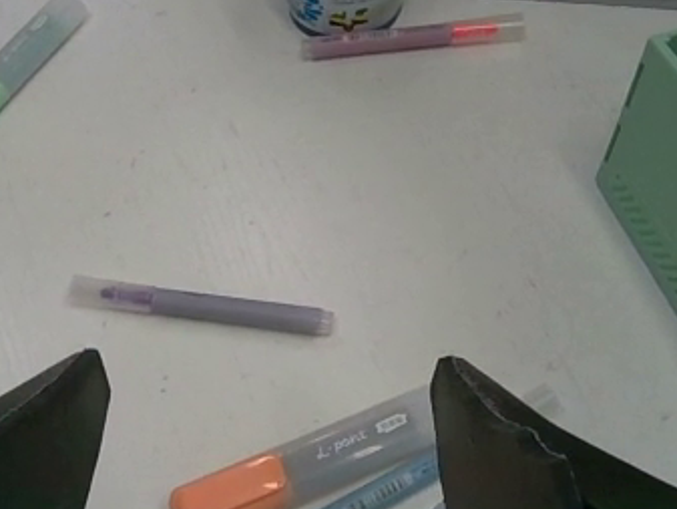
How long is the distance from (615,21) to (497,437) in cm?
38.9

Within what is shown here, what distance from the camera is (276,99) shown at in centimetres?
42.1

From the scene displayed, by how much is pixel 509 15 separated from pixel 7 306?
29.9cm

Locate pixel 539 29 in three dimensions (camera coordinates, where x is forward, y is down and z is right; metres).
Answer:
(0.442, -0.123, 0.110)

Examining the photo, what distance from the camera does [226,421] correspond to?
322mm

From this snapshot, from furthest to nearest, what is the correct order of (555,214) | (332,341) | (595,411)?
(555,214) > (332,341) > (595,411)

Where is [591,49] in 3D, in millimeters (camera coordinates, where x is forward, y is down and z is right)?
(431, -109, 135)

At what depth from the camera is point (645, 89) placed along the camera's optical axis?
32.2 centimetres

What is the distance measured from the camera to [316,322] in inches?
13.37

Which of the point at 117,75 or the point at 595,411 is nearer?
the point at 595,411

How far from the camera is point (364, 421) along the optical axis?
0.32m

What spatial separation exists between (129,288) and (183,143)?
0.09m

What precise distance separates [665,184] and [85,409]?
264 mm

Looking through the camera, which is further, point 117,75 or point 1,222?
point 117,75

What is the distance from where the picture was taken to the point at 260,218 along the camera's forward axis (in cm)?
37.9

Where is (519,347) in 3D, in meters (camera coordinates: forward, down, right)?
(0.337, 0.040, 0.076)

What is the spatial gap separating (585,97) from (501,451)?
1.116 ft

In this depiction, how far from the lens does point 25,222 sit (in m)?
0.38

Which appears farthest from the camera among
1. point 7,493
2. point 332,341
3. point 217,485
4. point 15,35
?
point 15,35

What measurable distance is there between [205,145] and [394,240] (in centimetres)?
11.2

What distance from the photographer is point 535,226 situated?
0.37m

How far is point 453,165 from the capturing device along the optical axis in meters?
0.39

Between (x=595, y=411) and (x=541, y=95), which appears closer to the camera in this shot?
(x=595, y=411)
